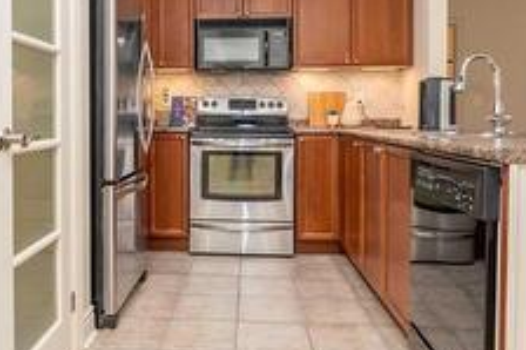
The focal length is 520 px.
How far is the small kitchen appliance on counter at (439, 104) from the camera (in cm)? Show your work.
Edge pixels: (437, 76), (437, 131)
Actual span ~ 30.0 cm
Span in the image = 131 - 76 = 55 px
Depth = focal length * actual span / span in the image = 520 * 30.0 / 55 = 283.6 cm
